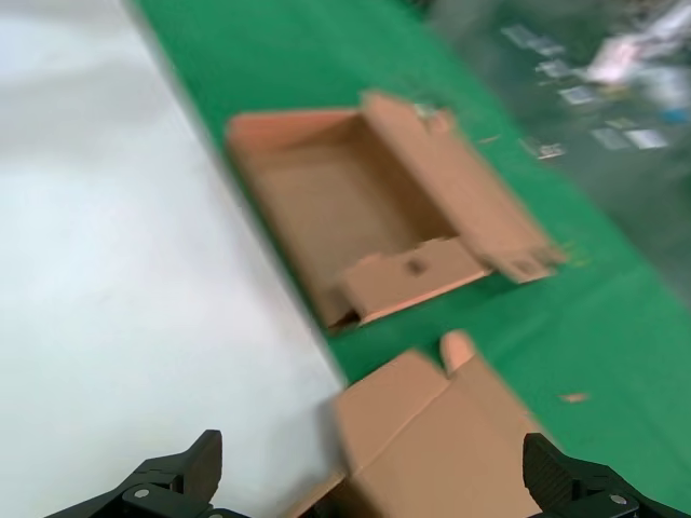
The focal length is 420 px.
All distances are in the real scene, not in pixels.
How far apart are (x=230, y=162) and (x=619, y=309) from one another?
1.786 ft

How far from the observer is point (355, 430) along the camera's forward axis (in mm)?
292

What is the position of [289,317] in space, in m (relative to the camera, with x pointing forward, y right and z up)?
(0.371, -0.051, -0.049)

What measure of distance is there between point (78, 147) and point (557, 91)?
11.304 ft

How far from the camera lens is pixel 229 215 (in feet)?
1.354

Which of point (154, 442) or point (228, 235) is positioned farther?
point (228, 235)

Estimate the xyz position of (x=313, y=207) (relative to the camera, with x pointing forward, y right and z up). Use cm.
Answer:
(46.7, -3.8, 5.9)

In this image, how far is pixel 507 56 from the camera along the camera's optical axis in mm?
3136

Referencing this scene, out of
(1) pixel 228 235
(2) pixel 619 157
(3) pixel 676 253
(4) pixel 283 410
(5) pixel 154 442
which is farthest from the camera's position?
(2) pixel 619 157

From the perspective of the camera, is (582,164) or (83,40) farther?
(582,164)

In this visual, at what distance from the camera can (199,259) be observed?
369 mm

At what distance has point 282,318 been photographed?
0.367 m

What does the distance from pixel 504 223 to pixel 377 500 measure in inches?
17.17

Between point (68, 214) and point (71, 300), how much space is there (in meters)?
0.084

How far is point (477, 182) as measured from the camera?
2.059 ft

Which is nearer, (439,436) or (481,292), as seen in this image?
(439,436)

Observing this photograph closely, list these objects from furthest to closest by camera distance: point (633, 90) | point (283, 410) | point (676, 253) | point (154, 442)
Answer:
1. point (633, 90)
2. point (676, 253)
3. point (283, 410)
4. point (154, 442)

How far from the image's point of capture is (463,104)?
0.764m

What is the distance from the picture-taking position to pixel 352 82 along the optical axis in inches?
25.89

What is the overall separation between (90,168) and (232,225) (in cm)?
13.5

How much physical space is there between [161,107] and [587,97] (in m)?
3.586

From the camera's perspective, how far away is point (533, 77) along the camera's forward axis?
310.6 centimetres

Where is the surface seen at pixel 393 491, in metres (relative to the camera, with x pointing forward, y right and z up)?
(0.274, 0.030, -0.150)
